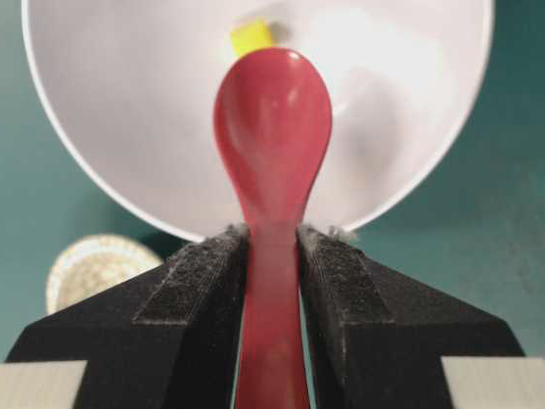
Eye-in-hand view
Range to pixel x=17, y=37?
11.2 inches

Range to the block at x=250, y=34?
9.1 inches

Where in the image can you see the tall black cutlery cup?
No tall black cutlery cup visible

